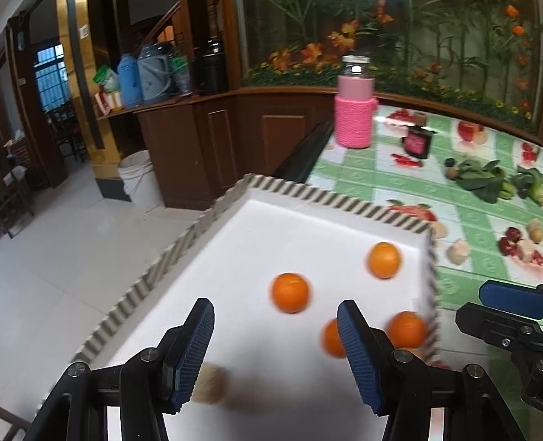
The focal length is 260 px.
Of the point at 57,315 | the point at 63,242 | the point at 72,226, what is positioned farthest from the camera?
the point at 72,226

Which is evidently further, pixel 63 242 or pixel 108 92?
pixel 63 242

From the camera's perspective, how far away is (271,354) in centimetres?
17.5

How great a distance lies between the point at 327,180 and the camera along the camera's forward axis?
15.47 inches

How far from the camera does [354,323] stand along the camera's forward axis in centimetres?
9.4

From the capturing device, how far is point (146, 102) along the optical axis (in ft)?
4.221

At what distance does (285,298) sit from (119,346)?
141mm

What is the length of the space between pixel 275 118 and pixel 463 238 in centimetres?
122.5

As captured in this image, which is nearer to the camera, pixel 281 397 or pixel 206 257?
pixel 281 397

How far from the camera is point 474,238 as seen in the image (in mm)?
272

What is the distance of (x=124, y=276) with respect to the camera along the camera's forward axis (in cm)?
124.3

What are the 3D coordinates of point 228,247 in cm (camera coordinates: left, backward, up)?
(4.4, -26.4, -2.7)

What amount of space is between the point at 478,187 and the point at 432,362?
0.366 metres

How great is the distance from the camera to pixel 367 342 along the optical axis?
81mm

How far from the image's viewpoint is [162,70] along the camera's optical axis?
3.891ft

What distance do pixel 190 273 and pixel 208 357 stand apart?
8.6cm

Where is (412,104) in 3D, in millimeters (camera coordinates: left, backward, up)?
(-667, -1040, 573)

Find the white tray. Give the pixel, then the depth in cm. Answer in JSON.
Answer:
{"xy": [311, 216], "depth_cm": 30.3}
